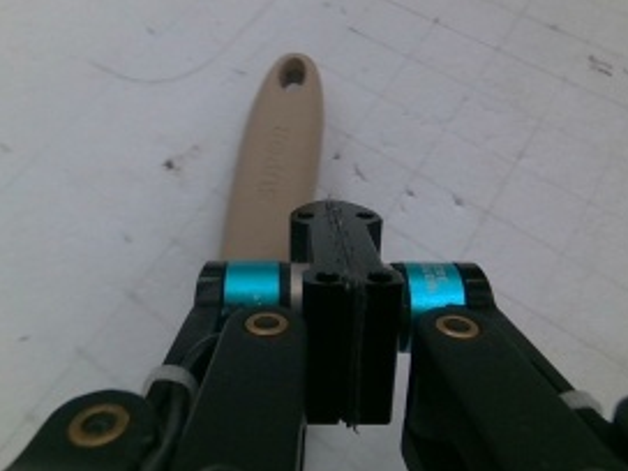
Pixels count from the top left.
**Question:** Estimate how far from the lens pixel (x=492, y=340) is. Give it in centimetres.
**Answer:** 6.6 cm

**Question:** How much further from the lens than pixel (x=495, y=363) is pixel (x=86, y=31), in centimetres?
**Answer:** 11.6 cm

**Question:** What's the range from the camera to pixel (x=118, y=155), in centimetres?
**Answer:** 15.8 cm

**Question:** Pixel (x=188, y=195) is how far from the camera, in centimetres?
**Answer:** 15.2 cm

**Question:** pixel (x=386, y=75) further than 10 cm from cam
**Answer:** yes

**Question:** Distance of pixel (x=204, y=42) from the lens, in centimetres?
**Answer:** 17.6 cm

